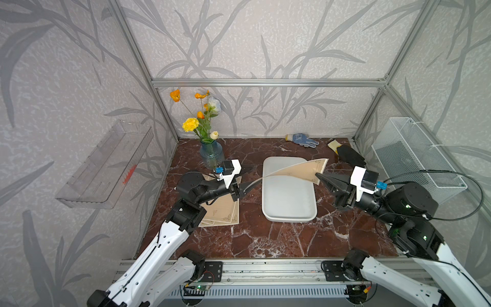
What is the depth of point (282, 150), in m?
1.168
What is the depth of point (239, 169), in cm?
50.2
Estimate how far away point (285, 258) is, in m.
0.794
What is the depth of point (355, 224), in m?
0.879
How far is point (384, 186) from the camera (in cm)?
36.7
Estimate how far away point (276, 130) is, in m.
1.240
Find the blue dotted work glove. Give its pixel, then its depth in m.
(301, 139), 1.206 m
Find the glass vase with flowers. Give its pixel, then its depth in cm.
(212, 155), 99.4 cm
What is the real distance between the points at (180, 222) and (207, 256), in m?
0.394
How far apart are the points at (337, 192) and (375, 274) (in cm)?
35.3
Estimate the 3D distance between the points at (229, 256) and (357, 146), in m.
1.021
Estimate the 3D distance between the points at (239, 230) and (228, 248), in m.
0.084
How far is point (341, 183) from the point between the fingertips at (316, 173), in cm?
6.4
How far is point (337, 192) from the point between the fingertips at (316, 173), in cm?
6.8
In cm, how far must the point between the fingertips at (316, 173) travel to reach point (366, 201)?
12.7
